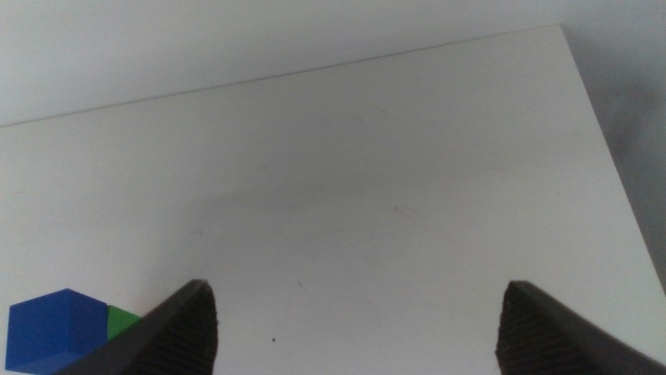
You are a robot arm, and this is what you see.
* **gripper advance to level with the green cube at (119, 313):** 26 cm.
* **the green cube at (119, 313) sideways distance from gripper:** 20 cm left.
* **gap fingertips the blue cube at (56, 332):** 34 cm.
